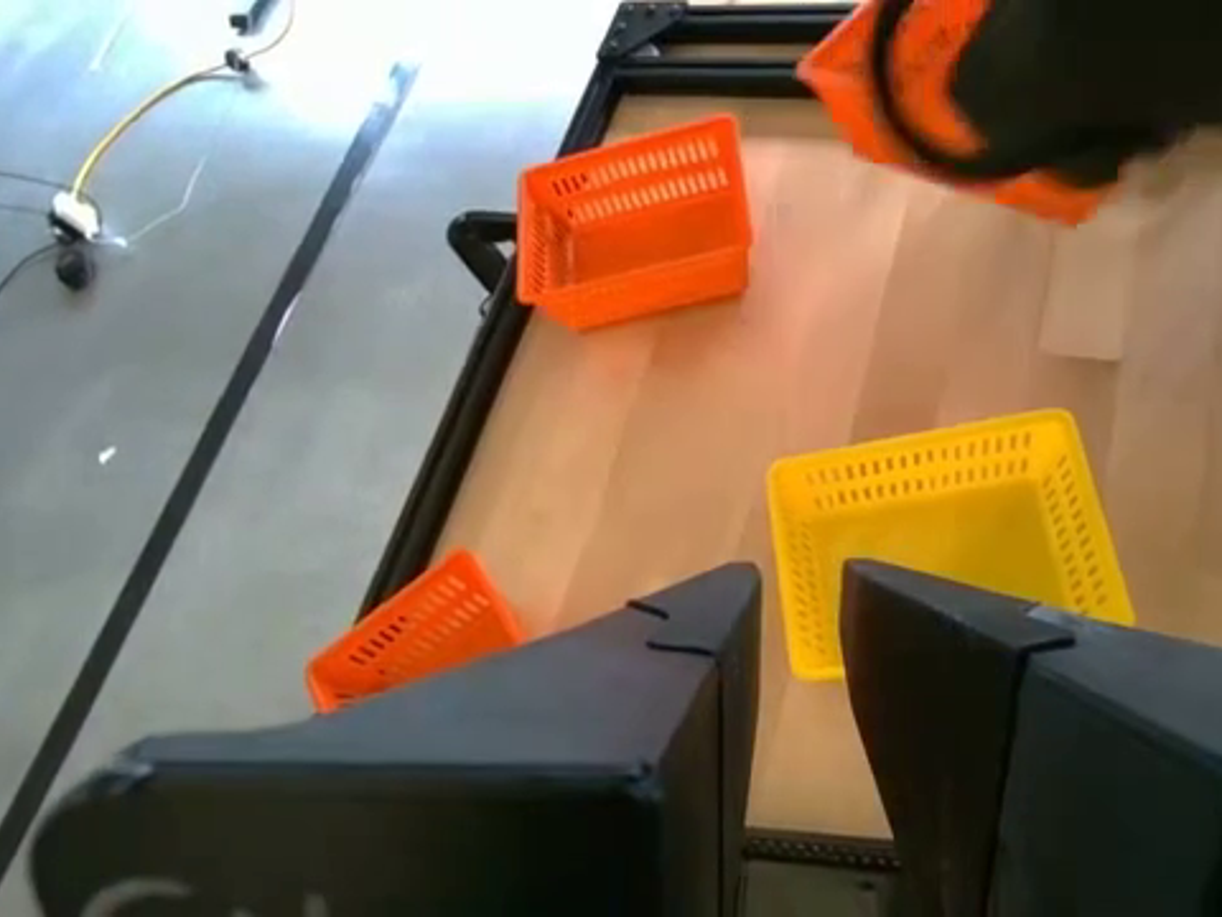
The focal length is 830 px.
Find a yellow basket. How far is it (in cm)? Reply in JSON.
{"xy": [953, 520], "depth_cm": 45.1}
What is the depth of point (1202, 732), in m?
0.047
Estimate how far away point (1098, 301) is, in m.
0.487
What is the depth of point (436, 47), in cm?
210.0
